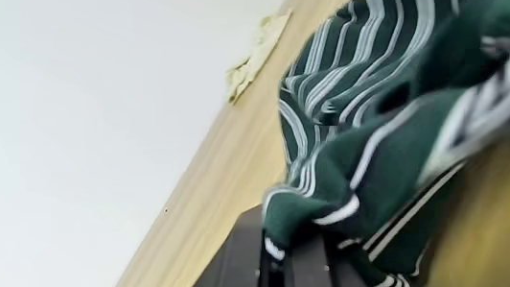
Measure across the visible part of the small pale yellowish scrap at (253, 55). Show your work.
Actual size ≈ 19.9 cm
Endpoints: (227, 97), (282, 13)
Size in pixels = sqrt((282 - 227)^2 + (97 - 13)^2) = 100 px
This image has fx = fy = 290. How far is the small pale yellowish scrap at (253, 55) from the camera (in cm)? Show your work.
Depth = focal length * actual size / size in pixels = 290 * 19.9 / 100 = 57.7 cm
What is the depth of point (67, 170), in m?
0.574
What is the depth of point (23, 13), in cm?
51.3
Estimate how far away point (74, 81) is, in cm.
56.1
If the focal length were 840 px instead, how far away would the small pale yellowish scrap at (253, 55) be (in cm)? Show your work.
Depth = focal length * actual size / size in pixels = 840 * 19.9 / 100 = 167.2 cm
